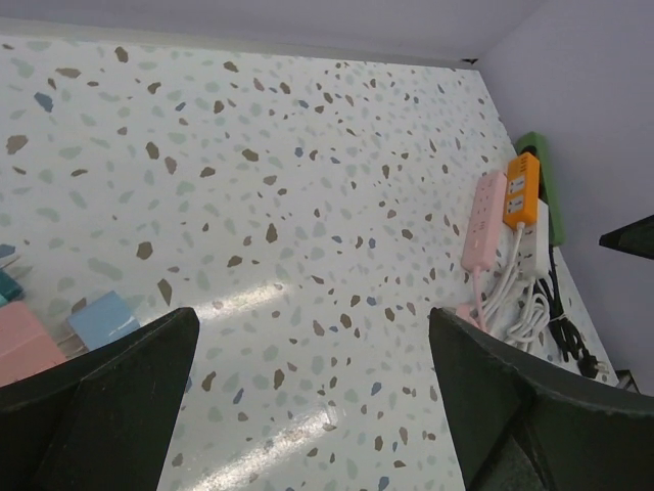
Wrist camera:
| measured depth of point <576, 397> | 2.7 inches |
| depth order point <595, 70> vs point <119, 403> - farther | point <595, 70> |
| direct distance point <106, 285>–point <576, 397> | 15.2 inches |
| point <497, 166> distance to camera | 30.9 inches |
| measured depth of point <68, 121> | 15.3 inches |
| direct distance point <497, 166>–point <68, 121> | 27.8 inches |
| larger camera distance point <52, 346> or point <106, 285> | point <106, 285> |
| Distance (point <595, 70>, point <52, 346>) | 36.0 inches |
